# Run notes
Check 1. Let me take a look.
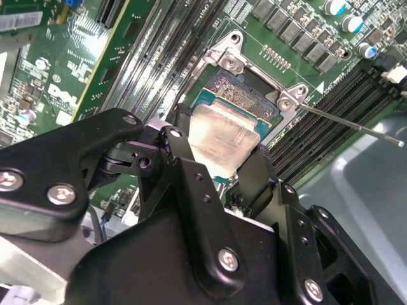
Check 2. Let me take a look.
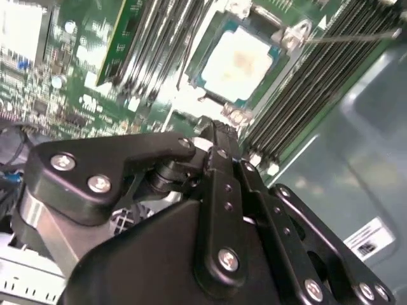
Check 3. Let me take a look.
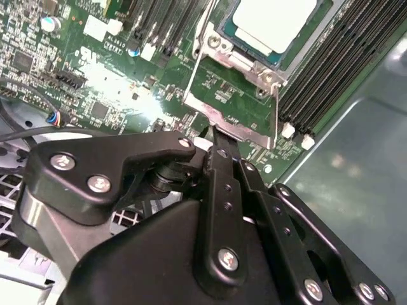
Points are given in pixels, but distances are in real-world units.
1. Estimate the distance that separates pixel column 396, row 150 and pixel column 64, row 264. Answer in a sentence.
From pixel column 396, row 150 to pixel column 64, row 264 it is 0.174 metres.
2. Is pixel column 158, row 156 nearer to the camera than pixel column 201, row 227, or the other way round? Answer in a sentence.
Of pixel column 201, row 227 and pixel column 158, row 156, the shallower in depth is pixel column 201, row 227.
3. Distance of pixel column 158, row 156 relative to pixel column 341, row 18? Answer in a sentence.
In the real scene, pixel column 341, row 18 and pixel column 158, row 156 are separated by 0.162 metres, point to point.
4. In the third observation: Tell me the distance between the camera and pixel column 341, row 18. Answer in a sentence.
The distance between the lens and pixel column 341, row 18 is 0.170 metres.
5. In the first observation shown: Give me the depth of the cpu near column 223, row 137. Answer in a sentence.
From where the picture was taken, the cpu near column 223, row 137 is about 0.143 metres away.
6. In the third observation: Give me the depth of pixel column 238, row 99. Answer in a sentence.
Along the camera's viewing axis, pixel column 238, row 99 is 0.194 metres out.
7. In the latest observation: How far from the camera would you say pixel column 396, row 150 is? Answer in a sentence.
The estimated depth of pixel column 396, row 150 from the camera is 0.148 metres.
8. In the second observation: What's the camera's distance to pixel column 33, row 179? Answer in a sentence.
Pixel column 33, row 179 has a depth from the camera of 0.064 metres.
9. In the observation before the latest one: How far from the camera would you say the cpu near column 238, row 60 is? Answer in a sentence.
The camera is separated from the cpu near column 238, row 60 by 0.187 metres.
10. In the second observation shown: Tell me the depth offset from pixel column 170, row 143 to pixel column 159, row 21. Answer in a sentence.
From the viewpoint, pixel column 159, row 21 is farther than pixel column 170, row 143 by approximately 0.071 metres.
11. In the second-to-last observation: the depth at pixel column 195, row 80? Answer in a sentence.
The distance between the lens and pixel column 195, row 80 is 0.199 metres.
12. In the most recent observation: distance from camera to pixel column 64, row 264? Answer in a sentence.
The estimated depth of pixel column 64, row 264 from the camera is 0.062 metres.
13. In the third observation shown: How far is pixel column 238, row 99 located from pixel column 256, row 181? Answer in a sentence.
Taking depth into account, pixel column 238, row 99 and pixel column 256, row 181 are 0.092 metres apart.
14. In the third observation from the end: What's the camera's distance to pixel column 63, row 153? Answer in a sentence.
The range from the camera to pixel column 63, row 153 is 0.071 metres.
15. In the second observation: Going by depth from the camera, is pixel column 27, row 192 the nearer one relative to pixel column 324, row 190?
Yes.
